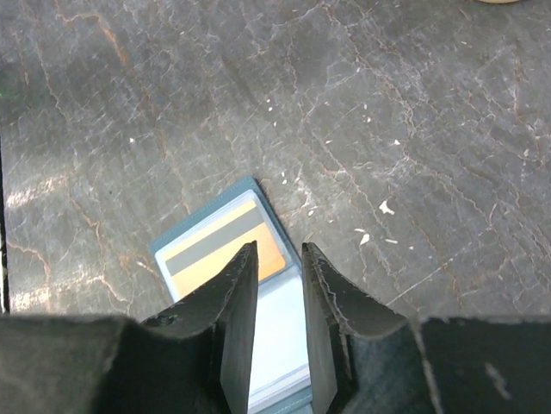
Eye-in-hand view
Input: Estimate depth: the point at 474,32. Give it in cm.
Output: about 25.0 centimetres
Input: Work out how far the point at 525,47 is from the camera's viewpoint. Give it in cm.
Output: about 23.7 centimetres
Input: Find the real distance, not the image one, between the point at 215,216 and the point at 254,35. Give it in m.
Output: about 0.155 metres
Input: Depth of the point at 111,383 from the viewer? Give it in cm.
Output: about 3.3 centimetres
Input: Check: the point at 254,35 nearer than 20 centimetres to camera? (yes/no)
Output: no
